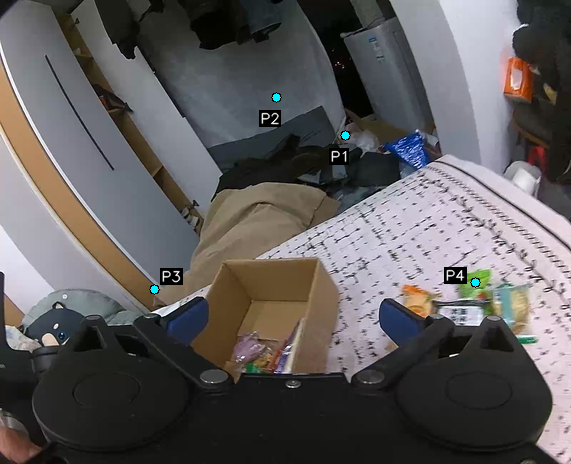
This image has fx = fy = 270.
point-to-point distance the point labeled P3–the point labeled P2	142 centimetres.
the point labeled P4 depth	24 centimetres.
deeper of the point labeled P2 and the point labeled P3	The point labeled P2.
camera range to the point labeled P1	179 centimetres.
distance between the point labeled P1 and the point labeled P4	173 centimetres.
